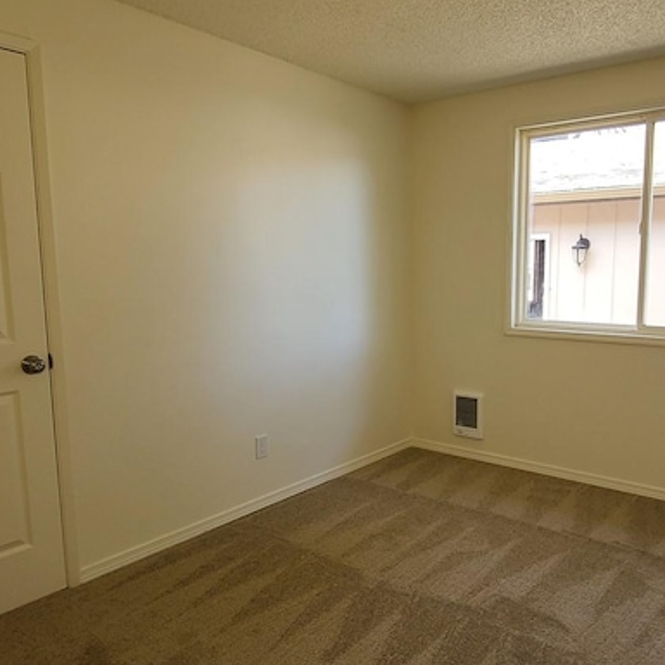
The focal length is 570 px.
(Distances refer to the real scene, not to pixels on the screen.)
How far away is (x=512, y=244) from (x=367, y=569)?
2.25 meters

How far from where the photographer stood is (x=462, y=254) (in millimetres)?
3920

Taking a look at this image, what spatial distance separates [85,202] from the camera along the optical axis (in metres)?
2.51

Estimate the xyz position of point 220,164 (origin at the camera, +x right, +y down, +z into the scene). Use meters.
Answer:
(-0.55, -0.84, 2.96)

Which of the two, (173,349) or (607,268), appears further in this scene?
(607,268)

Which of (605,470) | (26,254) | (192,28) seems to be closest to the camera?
(26,254)

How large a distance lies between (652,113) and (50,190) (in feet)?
10.1

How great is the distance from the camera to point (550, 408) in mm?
3560

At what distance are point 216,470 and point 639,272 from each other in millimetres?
2662

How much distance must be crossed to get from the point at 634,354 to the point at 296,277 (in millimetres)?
2060

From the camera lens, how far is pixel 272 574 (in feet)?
8.33

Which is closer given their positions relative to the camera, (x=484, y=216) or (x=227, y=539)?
(x=227, y=539)

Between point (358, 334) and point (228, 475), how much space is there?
4.19ft

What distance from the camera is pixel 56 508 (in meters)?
2.51

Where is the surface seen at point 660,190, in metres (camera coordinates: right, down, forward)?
(1.91, -0.82, 3.10)

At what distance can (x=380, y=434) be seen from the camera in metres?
4.07

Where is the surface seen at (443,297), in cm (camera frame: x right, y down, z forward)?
(82, -25, 406)

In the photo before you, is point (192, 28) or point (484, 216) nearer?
point (192, 28)

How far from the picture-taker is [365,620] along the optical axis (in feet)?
7.09

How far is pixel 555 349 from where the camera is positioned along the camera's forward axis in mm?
3510

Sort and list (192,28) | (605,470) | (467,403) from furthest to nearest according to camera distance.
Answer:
(467,403) → (605,470) → (192,28)

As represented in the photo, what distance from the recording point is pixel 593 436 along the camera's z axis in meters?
3.38

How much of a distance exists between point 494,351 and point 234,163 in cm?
207
